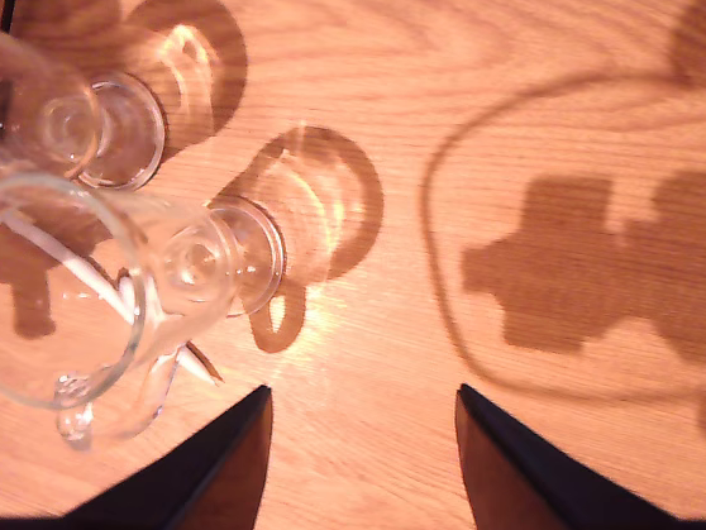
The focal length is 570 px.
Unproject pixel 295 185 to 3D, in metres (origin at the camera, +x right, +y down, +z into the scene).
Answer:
(-0.025, -0.035, 0.253)

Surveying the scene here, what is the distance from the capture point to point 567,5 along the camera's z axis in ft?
0.730

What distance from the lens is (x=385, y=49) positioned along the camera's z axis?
9.43 inches

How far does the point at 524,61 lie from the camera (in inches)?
8.96

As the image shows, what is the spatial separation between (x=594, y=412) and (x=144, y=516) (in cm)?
20.2

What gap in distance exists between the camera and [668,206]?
0.220m

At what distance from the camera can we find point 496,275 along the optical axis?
23.7cm

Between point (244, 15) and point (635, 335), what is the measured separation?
0.687 feet

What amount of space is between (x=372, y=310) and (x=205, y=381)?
0.292 feet

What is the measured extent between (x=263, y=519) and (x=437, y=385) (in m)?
0.108

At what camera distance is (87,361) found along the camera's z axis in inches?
11.27

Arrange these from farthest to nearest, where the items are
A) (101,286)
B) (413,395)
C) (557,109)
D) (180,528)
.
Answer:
1. (101,286)
2. (413,395)
3. (557,109)
4. (180,528)

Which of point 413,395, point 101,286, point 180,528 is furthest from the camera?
point 101,286

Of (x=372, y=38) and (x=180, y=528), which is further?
(x=372, y=38)

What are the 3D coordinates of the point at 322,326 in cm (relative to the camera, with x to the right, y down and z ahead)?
(-1.4, 2.8, 25.6)

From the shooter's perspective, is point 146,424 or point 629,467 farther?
point 146,424

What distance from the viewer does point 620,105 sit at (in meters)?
0.221

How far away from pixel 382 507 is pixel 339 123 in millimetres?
172

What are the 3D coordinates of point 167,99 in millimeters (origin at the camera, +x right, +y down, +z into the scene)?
(-84, -75, 264)

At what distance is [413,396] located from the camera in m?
0.250

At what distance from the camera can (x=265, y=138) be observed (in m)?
0.255

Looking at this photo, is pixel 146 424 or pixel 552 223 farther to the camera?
pixel 146 424

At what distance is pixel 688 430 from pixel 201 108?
0.243 m
